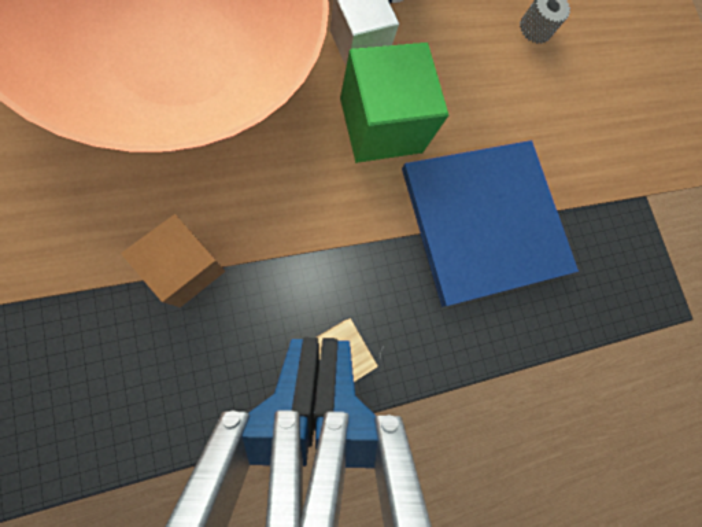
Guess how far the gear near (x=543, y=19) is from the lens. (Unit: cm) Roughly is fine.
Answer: 27 cm
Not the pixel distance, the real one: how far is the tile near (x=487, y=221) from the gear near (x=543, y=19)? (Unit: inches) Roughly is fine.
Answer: 6 in
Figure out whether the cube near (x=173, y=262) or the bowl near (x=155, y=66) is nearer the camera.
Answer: the cube
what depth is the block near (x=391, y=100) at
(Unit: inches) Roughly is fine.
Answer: 8 in
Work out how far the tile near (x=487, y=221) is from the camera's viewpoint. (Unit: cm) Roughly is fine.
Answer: 25 cm
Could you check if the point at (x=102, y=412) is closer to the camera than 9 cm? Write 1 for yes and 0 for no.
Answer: 0
